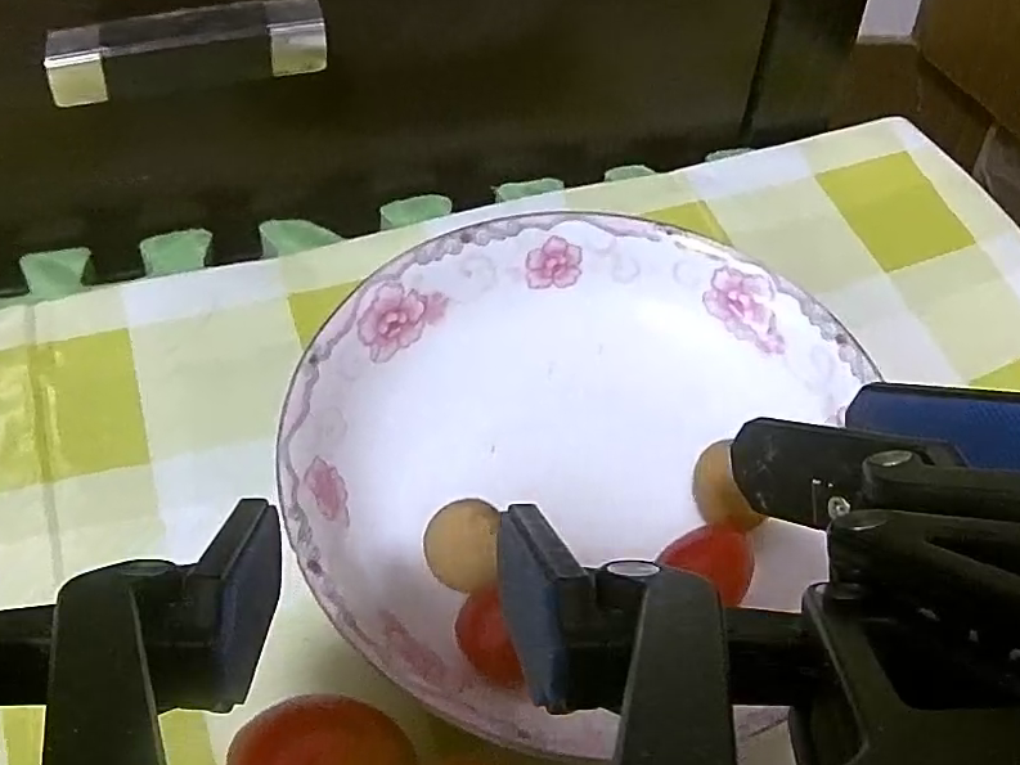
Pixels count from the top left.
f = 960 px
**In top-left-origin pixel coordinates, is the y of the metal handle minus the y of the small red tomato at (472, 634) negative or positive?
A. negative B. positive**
A.

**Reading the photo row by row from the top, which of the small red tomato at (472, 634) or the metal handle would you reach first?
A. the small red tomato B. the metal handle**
B.

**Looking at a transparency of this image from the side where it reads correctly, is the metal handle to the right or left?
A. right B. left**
B.

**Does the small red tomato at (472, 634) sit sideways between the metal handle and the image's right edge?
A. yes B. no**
A.

